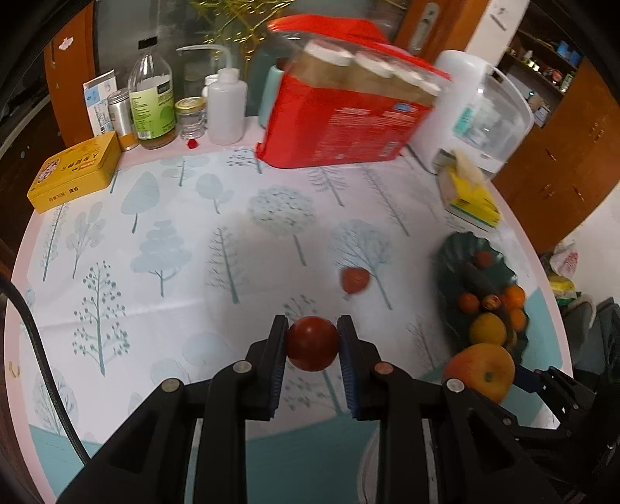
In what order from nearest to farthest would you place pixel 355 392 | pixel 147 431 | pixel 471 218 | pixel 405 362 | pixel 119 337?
1. pixel 147 431
2. pixel 355 392
3. pixel 119 337
4. pixel 405 362
5. pixel 471 218

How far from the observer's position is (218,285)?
0.760 ft

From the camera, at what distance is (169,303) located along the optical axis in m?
0.209

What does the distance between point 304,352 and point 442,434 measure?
69 mm

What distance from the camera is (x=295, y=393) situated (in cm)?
19.8

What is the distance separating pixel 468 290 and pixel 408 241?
120mm

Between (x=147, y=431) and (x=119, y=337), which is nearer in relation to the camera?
(x=147, y=431)

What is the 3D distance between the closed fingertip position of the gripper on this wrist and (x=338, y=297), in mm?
130

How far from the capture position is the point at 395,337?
0.247m

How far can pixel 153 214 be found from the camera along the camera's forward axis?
9.91 inches

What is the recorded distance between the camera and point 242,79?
34.0cm

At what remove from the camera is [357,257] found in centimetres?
28.8

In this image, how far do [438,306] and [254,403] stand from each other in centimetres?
29.0

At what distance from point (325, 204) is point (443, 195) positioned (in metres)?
0.263

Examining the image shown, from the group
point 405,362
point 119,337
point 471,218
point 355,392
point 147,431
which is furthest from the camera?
point 471,218

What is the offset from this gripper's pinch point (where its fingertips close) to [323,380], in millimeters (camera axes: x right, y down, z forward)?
(14, 77, 79)

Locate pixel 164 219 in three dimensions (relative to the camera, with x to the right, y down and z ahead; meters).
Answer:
(-0.178, -0.054, 0.252)

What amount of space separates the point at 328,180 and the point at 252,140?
0.498 ft

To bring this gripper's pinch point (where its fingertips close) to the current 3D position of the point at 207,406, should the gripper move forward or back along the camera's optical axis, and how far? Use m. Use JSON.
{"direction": "back", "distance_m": 0.077}

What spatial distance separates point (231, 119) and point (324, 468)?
462mm

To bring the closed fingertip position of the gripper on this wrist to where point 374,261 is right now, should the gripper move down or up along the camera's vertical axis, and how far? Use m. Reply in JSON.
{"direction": "up", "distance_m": 0.037}

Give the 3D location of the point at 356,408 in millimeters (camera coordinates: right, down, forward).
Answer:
(15, 45, 63)

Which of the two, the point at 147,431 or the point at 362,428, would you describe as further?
the point at 362,428

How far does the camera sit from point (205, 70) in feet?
0.963

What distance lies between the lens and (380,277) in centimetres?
28.2

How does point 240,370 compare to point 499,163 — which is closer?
point 240,370

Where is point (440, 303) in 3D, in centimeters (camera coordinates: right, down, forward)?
(17.7, 5.4, 28.5)
